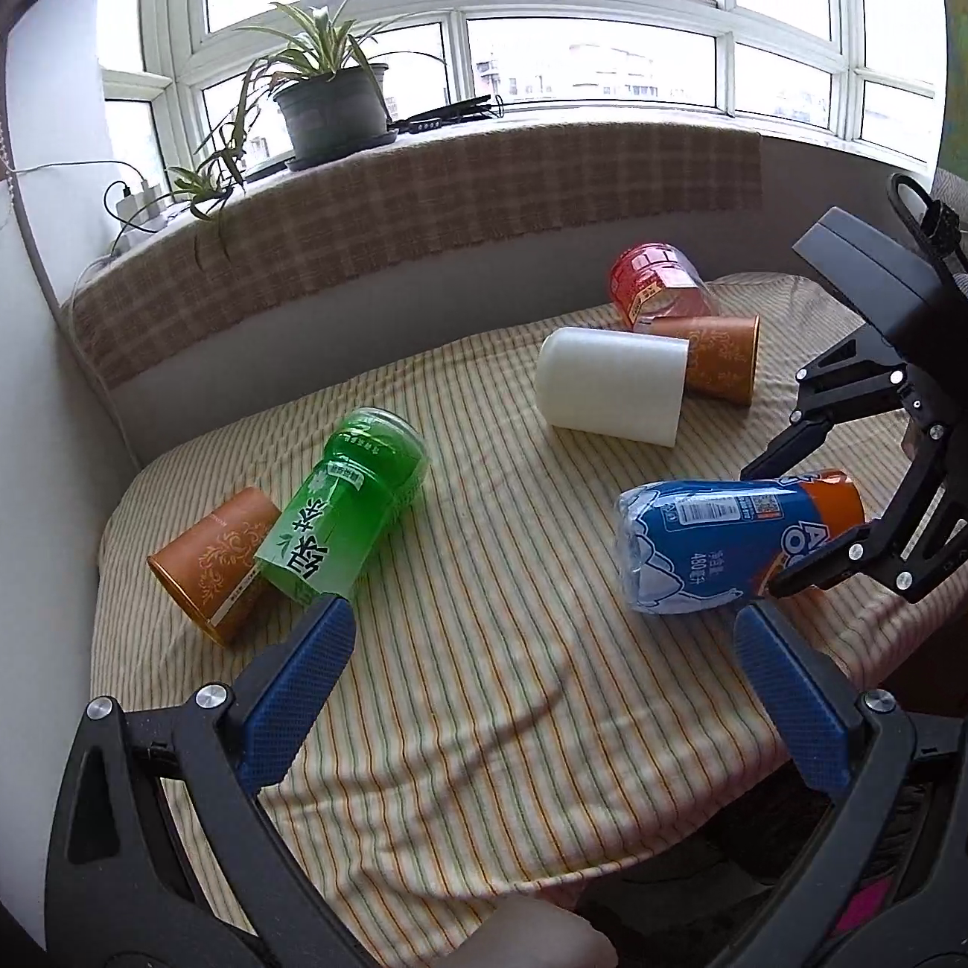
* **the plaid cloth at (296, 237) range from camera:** 37.8cm
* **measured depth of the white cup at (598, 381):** 28.0cm
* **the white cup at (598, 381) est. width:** 9.3cm
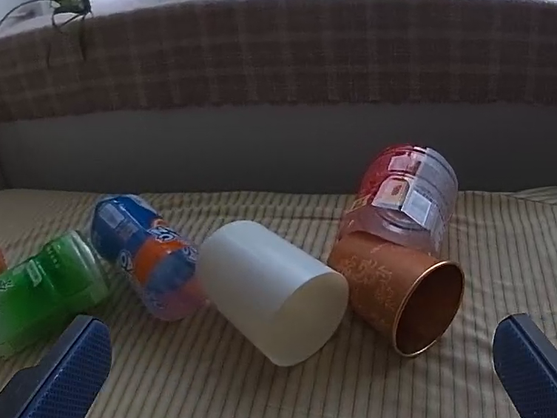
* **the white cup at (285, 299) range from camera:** 26.4cm
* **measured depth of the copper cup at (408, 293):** 26.7cm
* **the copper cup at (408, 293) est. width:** 5.8cm
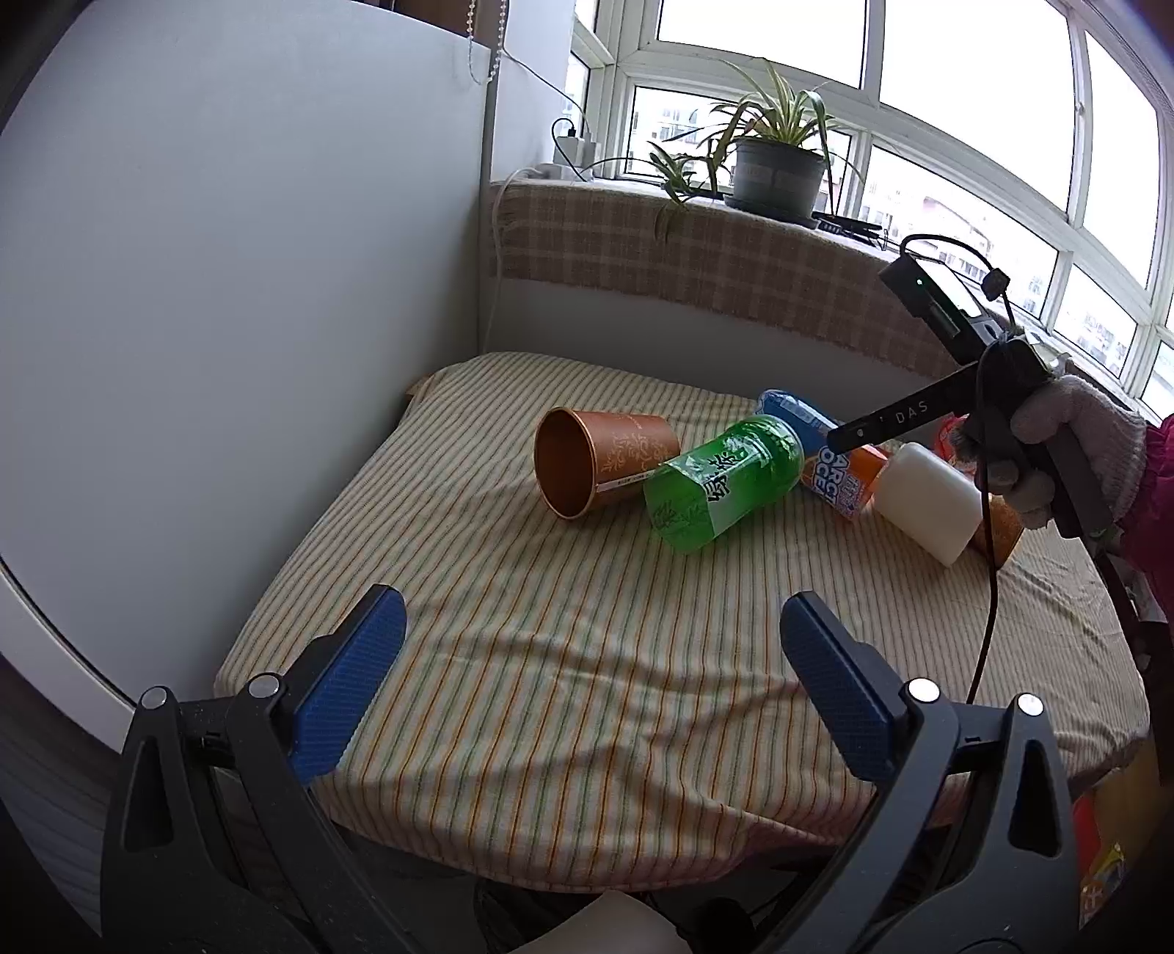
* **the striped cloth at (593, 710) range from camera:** 20.0cm
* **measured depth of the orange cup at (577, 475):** 32.5cm
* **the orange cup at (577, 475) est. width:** 5.9cm
